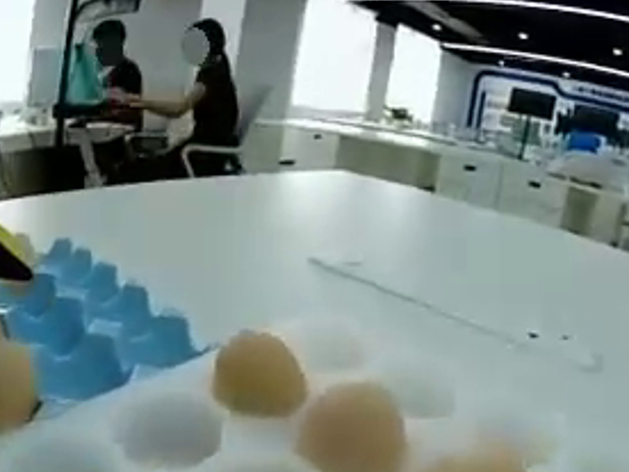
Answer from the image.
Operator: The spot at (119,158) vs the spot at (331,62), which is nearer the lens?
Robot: the spot at (119,158)
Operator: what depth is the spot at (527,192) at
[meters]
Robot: 2.4 m
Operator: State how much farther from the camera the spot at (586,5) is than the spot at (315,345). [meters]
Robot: 3.9 m
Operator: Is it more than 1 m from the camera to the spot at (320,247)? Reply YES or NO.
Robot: NO
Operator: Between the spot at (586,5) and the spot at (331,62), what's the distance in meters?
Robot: 3.0 m
